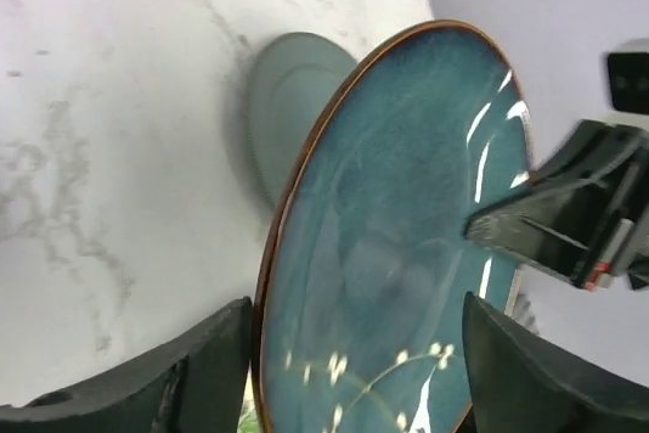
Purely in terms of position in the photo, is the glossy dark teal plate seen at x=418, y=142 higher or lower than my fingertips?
higher

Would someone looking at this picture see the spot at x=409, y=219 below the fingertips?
no

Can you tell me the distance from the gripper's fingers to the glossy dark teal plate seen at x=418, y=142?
9.0 centimetres

